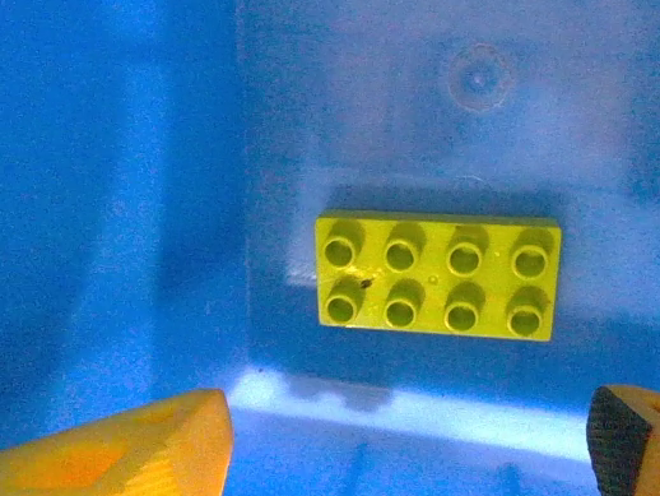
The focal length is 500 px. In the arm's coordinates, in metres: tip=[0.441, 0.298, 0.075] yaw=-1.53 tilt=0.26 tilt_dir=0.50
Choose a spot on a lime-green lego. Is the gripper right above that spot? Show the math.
Lime-green lego: at (472, 276)
Spot straight below the gripper: (427, 319)
Gap right in the picture: about 0.012 m
Gap up in the picture: about 0.013 m
Picture right, in the arm's axes = (cos(yaw), sin(yaw)) = (cos(-1.53), sin(-1.53)) = (0.041, -0.999)
Picture up, in the arm's axes = (-sin(yaw), cos(yaw)) = (0.999, 0.041)
Move = gap right * picture right + gap up * picture up = 0.012 * (0.041, -0.999) + 0.013 * (0.999, 0.041) = (0.013, -0.011) m
New position = tip + move = (0.441, 0.298) + (0.013, -0.011) = (0.454, 0.287) m
Length of the move = sqrt(0.013^2 + (-0.011)^2) = 0.017 m
Lined up (within 0.02 m)? 0.017 < 0.02, so yes
